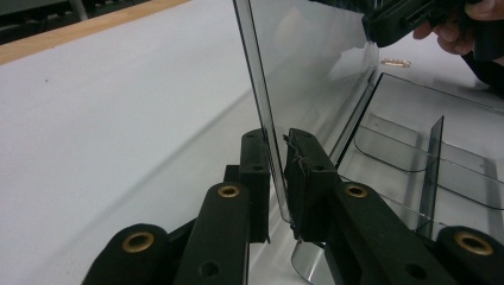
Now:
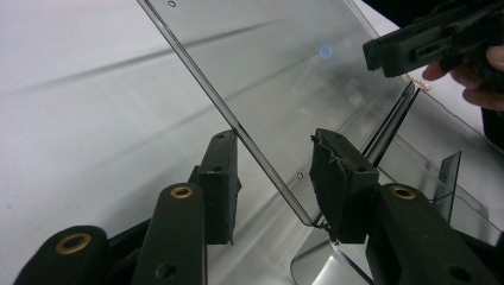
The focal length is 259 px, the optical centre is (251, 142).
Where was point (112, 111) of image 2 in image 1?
[126, 178]
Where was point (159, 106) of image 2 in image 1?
[162, 163]
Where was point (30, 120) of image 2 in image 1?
[69, 204]
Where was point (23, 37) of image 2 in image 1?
[53, 144]
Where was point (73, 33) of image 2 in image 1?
[86, 128]
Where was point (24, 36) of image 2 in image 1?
[53, 143]
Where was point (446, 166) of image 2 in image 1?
[433, 134]
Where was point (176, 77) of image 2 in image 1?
[171, 135]
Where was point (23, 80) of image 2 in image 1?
[59, 176]
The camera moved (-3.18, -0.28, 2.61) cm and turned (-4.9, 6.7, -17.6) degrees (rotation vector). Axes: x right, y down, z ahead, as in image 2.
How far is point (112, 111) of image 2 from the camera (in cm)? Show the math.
Match in image 1: (126, 178)
Lens distortion: small
Without the rotation = (126, 178) rotated by (4.9, -6.7, 17.6) degrees = (85, 111)
Parallax in x = 85 - 112 = -27 px
Pixels from centre = 85 - 251 = -166 px
Depth = (focal length * move right - pixels from centre * move ahead) / parallax = (259 * (-3.18) - (-166) * 2.61) / (-27) = (-823.62 - (-433.26)) / (-27) = -390.36 / (-27) = 14.5 cm
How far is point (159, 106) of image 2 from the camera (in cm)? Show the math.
Match in image 1: (162, 163)
Lens distortion: small
Without the rotation = (162, 163) rotated by (4.9, -6.7, 17.6) degrees = (128, 108)
Parallax in x = 128 - 159 = -31 px
Pixels from centre = 128 - 251 = -123 px
Depth = (focal length * move right - pixels from centre * move ahead) / parallax = (259 * (-3.18) - (-123) * 2.61) / (-31) = (-823.62 - (-321.03)) / (-31) = -502.59 / (-31) = 16.2 cm
